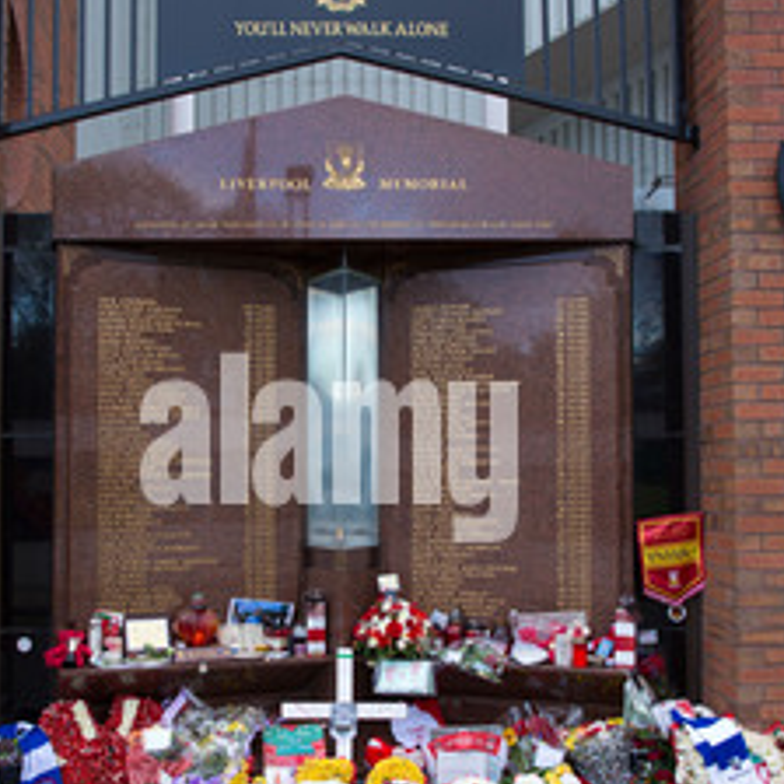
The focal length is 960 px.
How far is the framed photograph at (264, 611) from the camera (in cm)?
475.4
